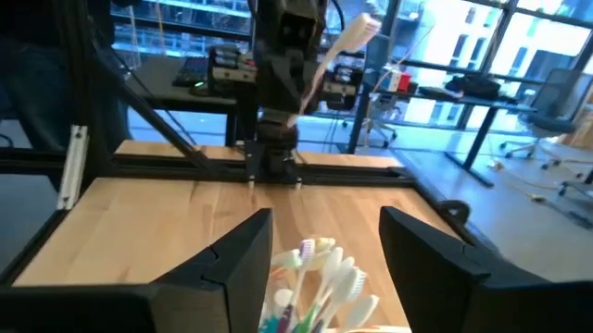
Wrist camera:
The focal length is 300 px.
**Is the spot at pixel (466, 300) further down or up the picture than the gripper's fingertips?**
In the picture, the spot at pixel (466, 300) appears further down.

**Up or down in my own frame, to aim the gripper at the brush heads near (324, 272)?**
For pointing at the brush heads near (324, 272), the required vertical shift in the tool frame is down.

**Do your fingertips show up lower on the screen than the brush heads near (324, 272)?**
No.

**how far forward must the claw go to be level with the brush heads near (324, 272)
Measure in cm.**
The axial distance from the jaws to the brush heads near (324, 272) is 12.6 cm.

